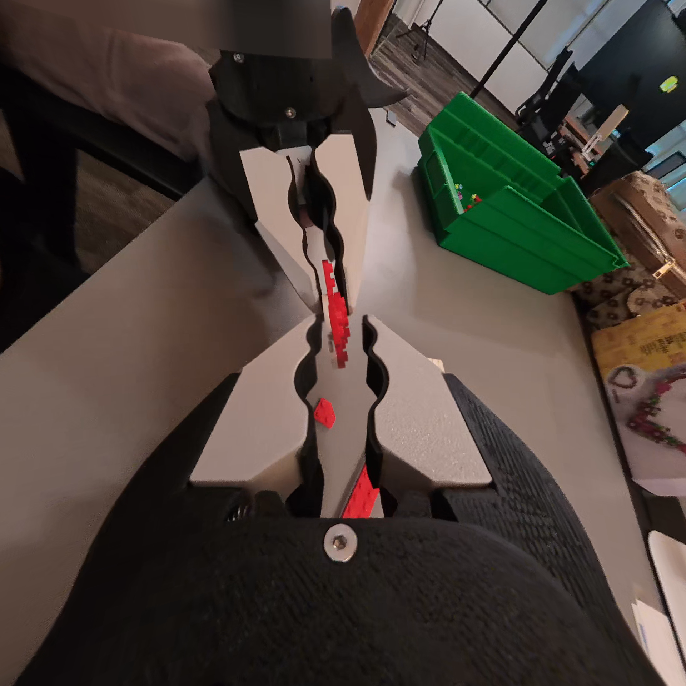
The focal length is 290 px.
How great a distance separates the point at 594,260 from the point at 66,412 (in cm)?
58.4

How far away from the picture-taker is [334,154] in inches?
6.39

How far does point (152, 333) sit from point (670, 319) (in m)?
0.624

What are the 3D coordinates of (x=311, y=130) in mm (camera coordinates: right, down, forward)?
(-19, -124, 168)

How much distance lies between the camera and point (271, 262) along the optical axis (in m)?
0.242

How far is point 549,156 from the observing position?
2.798 meters

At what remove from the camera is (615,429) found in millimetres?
400

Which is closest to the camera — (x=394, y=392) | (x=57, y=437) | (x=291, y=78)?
(x=394, y=392)

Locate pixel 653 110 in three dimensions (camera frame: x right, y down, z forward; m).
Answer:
(4.295, -3.222, 3.984)

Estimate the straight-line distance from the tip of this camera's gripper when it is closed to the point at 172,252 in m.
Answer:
0.140

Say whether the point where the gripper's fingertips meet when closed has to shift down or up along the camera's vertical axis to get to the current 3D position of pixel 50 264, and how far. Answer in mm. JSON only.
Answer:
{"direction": "up", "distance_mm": 63}

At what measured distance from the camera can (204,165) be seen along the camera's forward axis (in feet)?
0.818

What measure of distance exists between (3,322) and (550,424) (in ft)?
1.735

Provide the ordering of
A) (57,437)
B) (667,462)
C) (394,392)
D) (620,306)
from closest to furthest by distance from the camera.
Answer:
(394,392), (57,437), (667,462), (620,306)

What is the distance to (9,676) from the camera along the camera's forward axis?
0.103 meters

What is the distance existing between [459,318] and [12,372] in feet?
1.177

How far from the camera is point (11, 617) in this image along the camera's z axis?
0.355 feet

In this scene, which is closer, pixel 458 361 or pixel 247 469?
pixel 247 469

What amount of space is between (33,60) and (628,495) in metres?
0.693

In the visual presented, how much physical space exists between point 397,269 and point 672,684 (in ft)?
1.446

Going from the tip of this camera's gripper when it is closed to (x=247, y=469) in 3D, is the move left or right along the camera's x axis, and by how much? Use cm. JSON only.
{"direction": "left", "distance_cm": 2.2}

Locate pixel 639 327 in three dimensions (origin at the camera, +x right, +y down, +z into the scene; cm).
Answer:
(45.0, -2.4, 43.6)

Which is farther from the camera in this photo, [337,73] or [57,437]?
[337,73]

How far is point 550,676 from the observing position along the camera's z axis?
3.7 cm

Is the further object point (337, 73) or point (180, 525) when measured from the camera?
point (337, 73)

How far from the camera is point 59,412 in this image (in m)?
0.139

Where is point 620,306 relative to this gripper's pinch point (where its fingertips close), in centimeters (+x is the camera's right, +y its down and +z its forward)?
(47.7, -4.9, 34.1)
